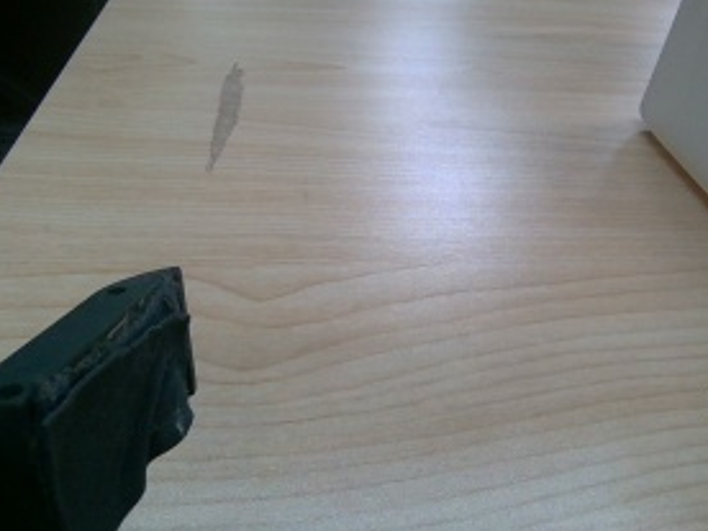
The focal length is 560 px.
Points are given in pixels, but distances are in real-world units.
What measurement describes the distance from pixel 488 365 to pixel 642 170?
0.464ft

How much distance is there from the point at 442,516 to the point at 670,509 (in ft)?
0.180

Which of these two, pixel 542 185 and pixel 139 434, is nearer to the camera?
pixel 139 434

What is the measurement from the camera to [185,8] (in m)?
0.330

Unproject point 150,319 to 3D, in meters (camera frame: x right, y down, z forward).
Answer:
(-0.028, 0.008, 0.080)

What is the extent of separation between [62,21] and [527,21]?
98.7 cm

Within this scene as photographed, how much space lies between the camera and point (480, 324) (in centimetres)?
16.4

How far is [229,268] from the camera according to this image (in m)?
0.176

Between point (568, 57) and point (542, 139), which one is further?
point (568, 57)

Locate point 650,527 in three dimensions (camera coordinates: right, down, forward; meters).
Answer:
(0.068, 0.060, 0.120)

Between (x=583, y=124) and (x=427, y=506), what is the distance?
0.211 meters

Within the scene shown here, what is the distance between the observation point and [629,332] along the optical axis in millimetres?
165

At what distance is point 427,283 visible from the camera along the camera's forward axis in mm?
175

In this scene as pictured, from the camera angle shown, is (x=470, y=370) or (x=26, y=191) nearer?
(x=470, y=370)

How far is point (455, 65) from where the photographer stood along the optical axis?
30.3cm

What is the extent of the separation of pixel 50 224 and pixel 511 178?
0.548 ft

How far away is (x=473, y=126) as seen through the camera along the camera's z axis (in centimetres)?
25.3

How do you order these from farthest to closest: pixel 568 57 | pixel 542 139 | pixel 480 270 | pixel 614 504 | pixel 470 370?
pixel 568 57
pixel 542 139
pixel 480 270
pixel 470 370
pixel 614 504

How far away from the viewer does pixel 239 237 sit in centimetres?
18.6

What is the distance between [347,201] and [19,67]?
1179 mm

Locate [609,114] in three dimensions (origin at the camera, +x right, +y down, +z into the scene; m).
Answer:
(0.130, -0.077, 0.275)

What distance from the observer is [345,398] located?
14.2 centimetres

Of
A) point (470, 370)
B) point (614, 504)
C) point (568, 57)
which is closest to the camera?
point (614, 504)
